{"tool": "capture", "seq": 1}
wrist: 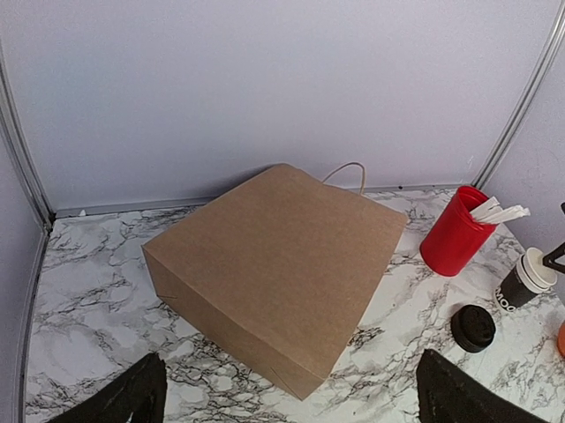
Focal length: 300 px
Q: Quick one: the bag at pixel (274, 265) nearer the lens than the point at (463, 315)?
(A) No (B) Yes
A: B
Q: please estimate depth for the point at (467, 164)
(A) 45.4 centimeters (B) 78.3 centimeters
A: B
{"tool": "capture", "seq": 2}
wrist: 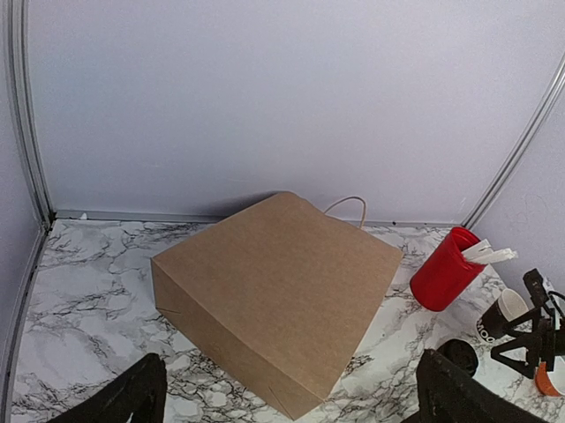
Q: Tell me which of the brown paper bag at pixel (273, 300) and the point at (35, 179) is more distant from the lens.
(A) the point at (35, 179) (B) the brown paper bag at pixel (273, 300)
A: A
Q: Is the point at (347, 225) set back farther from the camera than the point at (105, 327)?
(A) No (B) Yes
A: B
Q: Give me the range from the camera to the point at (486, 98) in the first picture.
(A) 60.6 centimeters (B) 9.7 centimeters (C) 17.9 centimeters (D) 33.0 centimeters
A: A
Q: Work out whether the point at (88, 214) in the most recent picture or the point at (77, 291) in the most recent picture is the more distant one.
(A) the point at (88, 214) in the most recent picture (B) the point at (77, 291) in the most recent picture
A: A
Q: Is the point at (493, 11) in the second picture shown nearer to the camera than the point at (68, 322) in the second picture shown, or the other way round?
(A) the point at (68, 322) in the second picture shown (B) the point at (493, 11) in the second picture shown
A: A
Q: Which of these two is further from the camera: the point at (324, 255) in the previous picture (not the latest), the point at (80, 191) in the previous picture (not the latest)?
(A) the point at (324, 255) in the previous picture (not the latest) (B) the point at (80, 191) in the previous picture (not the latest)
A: B
